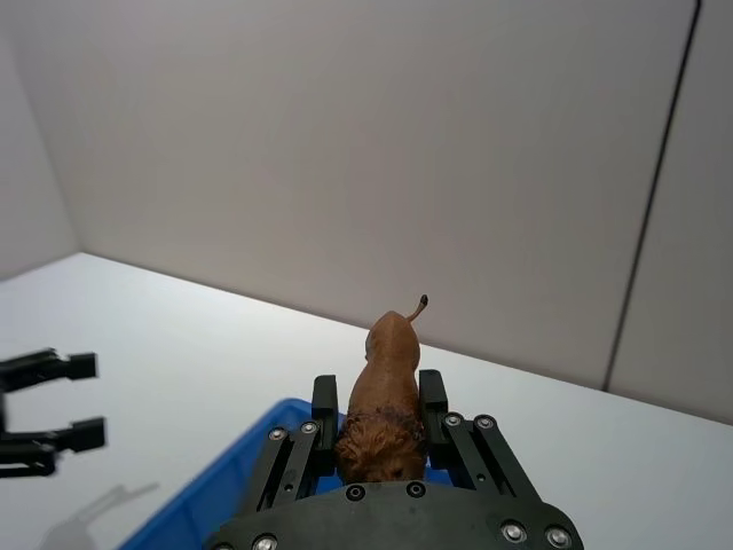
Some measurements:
far object the surface at <131, 394> vs the surface at <136, 267> ... the surface at <136, 267>
the surface at <668, 523> ↔ the surface at <238, 329> distance ... 51 cm
lens-to-surface at <253, 457> distance ... 36 cm
point-to-point distance the surface at <136, 267>–the surface at <131, 394> ... 40 cm
the surface at <438, 143> distance to camera ... 47 cm
